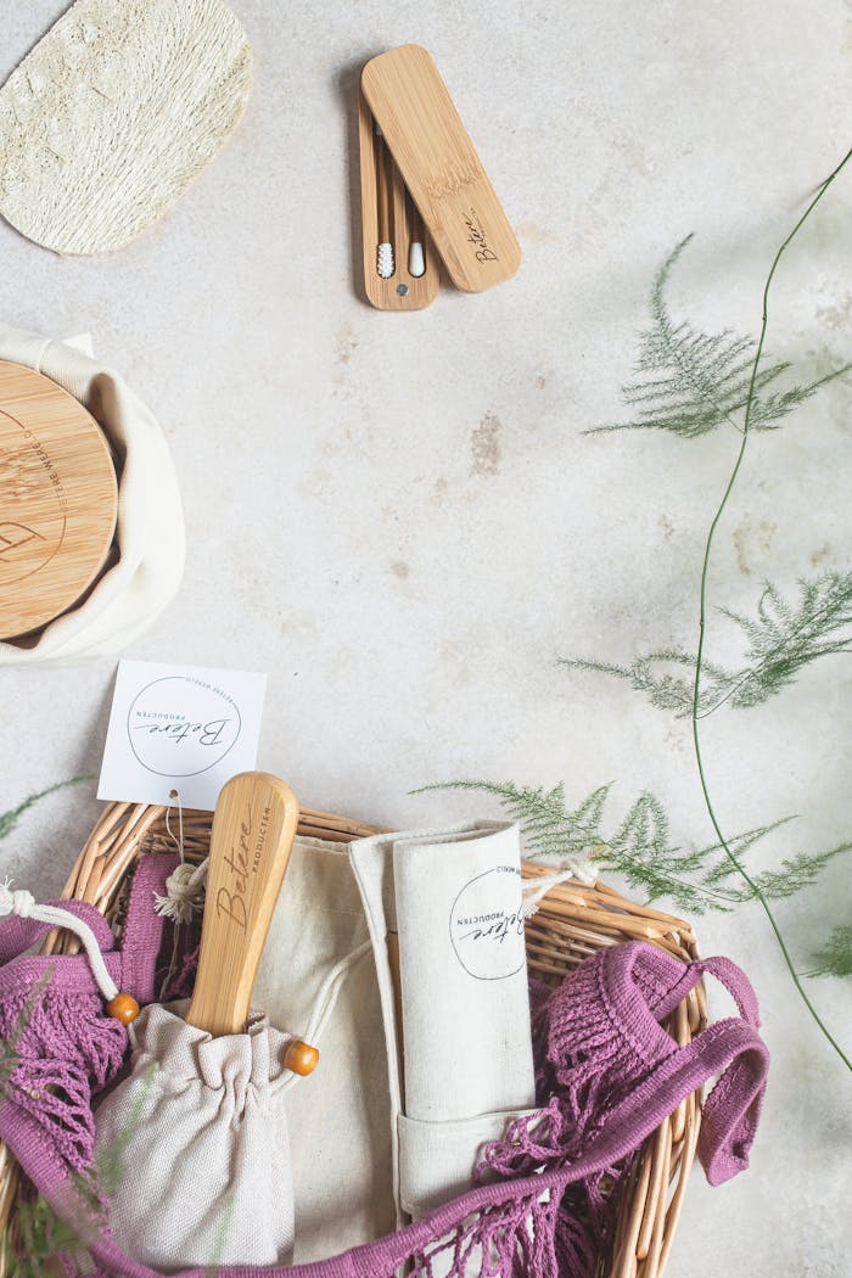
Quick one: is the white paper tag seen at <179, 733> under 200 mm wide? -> yes
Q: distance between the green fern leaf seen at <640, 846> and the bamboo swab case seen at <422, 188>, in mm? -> 269 mm
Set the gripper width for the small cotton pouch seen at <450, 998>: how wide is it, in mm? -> 48 mm
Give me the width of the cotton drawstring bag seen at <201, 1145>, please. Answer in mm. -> 86 mm
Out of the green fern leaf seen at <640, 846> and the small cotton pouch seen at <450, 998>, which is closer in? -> the small cotton pouch
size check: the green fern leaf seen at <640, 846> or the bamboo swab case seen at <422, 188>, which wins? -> the green fern leaf
